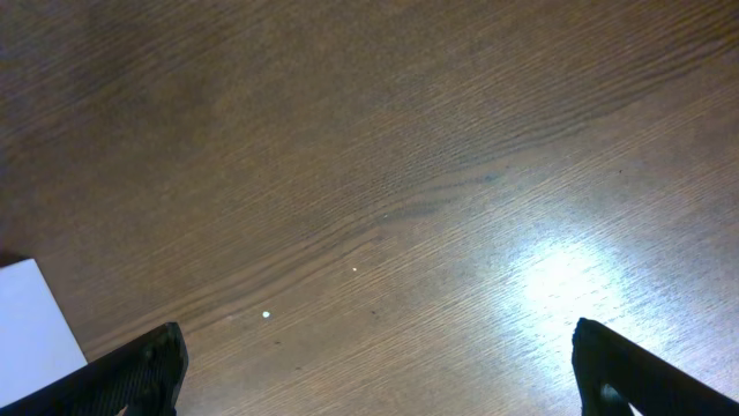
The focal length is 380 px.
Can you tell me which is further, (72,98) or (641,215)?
(641,215)

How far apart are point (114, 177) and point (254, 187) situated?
9.6cm

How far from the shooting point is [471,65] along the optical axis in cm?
26.0

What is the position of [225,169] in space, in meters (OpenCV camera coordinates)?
(-0.098, -0.026, 0.262)

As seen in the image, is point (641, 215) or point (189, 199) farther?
point (641, 215)

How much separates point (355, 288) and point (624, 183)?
218 millimetres

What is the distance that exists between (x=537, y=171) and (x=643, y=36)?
4.71 inches

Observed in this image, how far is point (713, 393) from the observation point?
0.060m

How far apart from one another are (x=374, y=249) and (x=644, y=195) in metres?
0.210

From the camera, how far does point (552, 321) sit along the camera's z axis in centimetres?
29.4

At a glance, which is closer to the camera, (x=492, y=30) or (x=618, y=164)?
(x=492, y=30)

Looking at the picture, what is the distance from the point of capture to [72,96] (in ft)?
0.814

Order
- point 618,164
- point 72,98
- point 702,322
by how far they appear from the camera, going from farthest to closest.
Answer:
point 702,322
point 618,164
point 72,98

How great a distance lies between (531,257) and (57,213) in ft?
1.131

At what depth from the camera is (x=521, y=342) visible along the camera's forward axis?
0.969 ft

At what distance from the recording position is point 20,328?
268 mm

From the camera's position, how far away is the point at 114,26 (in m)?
0.243

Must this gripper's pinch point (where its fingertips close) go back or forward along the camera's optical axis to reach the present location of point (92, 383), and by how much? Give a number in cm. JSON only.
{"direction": "back", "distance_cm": 2.9}

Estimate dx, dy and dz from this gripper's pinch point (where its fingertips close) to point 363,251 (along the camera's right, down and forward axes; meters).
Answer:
(-0.002, -0.002, 0.182)

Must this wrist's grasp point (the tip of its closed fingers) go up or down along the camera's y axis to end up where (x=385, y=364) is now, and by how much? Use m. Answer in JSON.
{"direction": "down", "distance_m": 0.088}

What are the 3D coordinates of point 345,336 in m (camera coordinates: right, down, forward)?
(-0.016, 0.100, 0.286)

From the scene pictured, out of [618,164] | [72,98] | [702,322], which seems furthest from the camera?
[702,322]

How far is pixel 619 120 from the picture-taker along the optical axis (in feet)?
0.893

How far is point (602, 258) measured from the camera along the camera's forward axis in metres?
0.289

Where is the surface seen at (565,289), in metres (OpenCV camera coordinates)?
(0.155, 0.065, 0.291)

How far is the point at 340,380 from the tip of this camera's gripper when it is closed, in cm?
22.2

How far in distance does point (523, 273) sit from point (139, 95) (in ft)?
0.996
